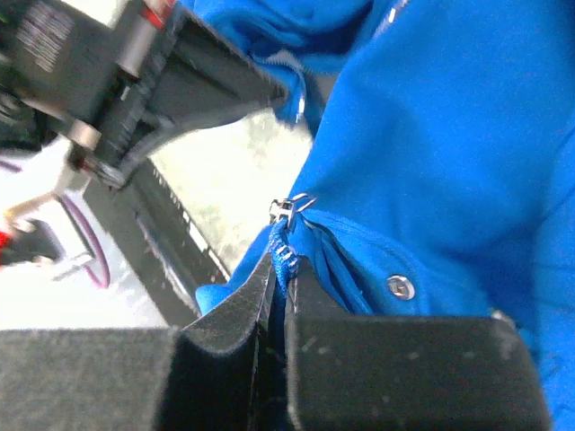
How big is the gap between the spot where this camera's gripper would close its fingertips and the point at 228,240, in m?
0.27

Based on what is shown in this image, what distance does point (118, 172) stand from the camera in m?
0.21

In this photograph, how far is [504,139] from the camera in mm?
200

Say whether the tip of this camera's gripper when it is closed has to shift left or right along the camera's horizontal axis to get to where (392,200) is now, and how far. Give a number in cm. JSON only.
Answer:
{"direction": "right", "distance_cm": 5.6}

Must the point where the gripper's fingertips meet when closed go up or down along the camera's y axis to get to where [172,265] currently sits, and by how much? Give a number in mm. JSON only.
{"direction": "down", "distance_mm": 39}

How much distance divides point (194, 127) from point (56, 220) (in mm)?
88

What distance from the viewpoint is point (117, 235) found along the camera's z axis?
1.638ft

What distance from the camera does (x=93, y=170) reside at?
0.21 metres

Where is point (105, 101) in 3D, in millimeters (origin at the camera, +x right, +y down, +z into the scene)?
(-91, -57, 198)

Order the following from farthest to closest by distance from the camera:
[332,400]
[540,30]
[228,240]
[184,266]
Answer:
[184,266] > [228,240] > [540,30] > [332,400]

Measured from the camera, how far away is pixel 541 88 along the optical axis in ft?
0.63

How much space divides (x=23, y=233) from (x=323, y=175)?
0.15m

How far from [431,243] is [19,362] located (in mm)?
205

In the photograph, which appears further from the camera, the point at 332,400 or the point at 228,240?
the point at 228,240

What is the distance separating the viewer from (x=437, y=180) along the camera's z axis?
0.675 feet

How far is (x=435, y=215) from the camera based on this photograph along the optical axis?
8.20 inches

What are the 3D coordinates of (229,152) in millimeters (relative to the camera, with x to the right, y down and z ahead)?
(-58, -64, 395)

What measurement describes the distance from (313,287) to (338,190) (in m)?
0.10

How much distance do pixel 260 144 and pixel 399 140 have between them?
0.19 metres

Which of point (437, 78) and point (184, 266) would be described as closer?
point (437, 78)

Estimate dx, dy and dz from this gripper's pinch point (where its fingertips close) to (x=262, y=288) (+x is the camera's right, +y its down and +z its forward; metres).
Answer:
(-0.007, 0.001, -0.046)

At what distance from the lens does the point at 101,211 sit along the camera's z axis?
0.51m

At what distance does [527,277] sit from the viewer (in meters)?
0.21

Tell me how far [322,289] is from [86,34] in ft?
0.58

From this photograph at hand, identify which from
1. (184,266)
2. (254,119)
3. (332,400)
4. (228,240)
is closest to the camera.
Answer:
(332,400)

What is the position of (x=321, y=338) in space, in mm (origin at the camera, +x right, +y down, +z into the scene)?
(3, 10, 33)
